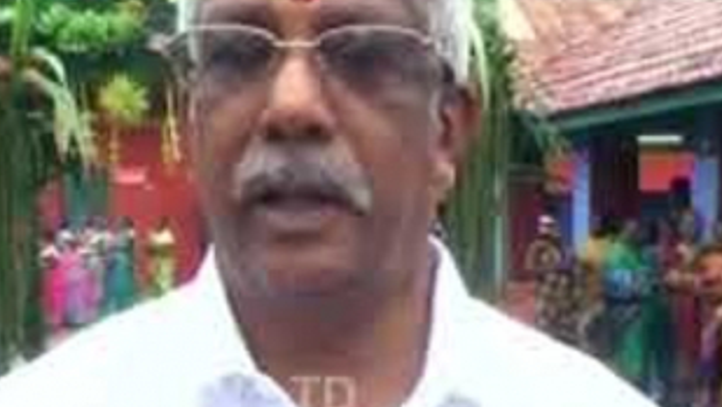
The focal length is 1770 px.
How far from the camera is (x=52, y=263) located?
1967 cm

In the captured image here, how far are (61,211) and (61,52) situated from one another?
1428 cm

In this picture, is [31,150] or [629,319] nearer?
[31,150]

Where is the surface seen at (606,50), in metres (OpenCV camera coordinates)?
(2.32, -1.45, 16.90)

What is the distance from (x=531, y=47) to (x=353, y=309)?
2139cm

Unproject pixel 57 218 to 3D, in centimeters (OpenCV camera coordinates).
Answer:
(-384, 19, 2232)

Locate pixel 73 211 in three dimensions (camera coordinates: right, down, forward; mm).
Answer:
(-3295, 93, 20241)

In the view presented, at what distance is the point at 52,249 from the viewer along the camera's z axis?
64.1 feet

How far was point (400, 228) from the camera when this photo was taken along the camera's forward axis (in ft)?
4.93

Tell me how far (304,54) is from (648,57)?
44.7ft

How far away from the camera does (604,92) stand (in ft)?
47.7

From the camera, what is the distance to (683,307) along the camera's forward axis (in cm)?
1317

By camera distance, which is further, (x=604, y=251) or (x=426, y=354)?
(x=604, y=251)

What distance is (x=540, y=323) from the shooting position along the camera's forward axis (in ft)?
45.5

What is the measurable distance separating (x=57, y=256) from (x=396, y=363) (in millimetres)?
18623

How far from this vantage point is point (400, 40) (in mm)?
1472

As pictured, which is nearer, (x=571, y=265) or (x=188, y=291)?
(x=188, y=291)

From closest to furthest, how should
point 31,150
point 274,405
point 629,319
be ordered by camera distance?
point 274,405
point 31,150
point 629,319

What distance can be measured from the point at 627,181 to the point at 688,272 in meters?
4.56

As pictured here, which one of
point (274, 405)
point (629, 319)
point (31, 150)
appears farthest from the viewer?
point (629, 319)

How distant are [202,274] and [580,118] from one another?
13791mm

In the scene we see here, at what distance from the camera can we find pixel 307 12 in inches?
56.7

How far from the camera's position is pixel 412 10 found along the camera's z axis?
4.88 ft
